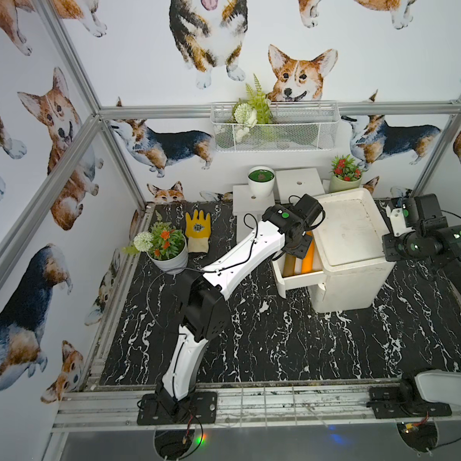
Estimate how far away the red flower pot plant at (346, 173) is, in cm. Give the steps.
Actual span ≈ 10.7 cm
Opposite edges: (330, 173), (363, 173)
Apparent span = 363 - 330 = 33 px
Focal length ≈ 290 px
Distance from the camera = focal length * actual span / apparent span = 290 * 10.7 / 33 = 94.0 cm
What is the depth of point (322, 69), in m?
0.875
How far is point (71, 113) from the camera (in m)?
0.831
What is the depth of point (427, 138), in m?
1.065
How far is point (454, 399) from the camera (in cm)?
54.8
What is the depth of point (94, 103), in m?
0.898
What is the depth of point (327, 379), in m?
0.803
